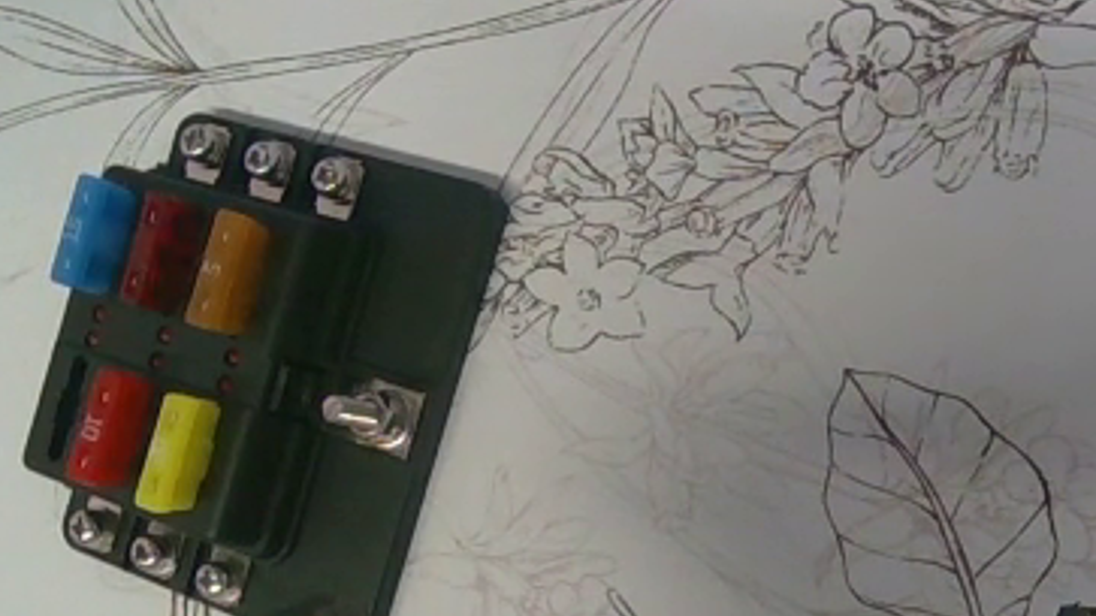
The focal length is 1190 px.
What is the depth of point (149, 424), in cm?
19.7
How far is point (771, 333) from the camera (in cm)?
18.9
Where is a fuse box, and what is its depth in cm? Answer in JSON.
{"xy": [276, 285], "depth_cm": 19.3}
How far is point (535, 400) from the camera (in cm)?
20.1
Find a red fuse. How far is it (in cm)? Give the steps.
Location: (116, 418)
Edge pixels: (95, 487), (129, 372)
Apparent span = √((129 - 95)² + (487 - 372)²) = 120 px
True span ≈ 2.0 cm
Depth = focal length · true span / apparent span = 1190 · 2.0 / 120 = 19.8 cm
